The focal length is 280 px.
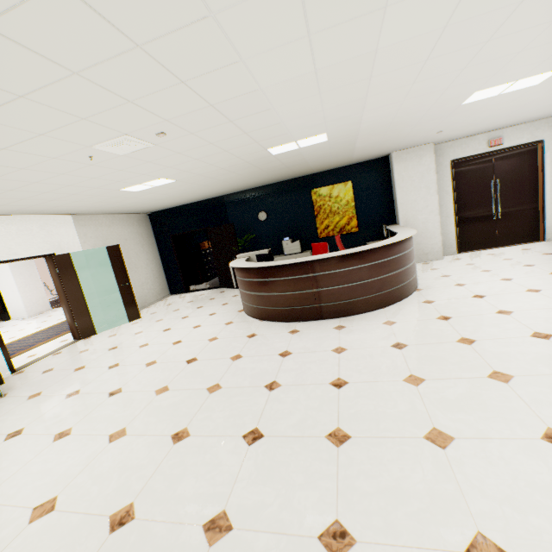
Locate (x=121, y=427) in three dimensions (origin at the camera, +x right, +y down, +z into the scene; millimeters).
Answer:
(-1670, 1632, 2977)

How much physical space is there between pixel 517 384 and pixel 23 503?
170 inches

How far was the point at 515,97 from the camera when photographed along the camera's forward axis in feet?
14.5

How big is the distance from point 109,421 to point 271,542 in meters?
2.40

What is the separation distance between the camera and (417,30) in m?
2.10

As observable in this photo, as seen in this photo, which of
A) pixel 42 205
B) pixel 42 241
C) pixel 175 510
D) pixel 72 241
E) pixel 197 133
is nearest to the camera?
pixel 175 510

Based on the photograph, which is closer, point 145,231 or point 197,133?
point 197,133

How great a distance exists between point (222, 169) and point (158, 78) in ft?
11.0

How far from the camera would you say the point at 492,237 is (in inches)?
297

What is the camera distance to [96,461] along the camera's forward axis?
8.34 feet

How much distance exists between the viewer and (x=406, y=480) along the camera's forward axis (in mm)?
1816

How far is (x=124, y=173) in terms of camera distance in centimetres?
431

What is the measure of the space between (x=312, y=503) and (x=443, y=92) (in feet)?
15.2

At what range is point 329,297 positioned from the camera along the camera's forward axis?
4.76 meters

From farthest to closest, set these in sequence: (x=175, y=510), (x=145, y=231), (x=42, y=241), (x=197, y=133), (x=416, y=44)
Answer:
(x=145, y=231) → (x=42, y=241) → (x=197, y=133) → (x=416, y=44) → (x=175, y=510)

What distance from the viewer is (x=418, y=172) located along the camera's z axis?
7168mm

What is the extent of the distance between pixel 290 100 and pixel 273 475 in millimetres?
3409

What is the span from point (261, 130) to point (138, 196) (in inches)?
157

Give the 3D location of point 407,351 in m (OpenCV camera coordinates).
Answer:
(1.59, 0.91, 3.34)

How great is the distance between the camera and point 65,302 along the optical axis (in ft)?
21.4

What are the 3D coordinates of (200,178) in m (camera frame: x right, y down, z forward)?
(-1.58, -2.03, 5.78)

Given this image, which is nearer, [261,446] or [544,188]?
[261,446]
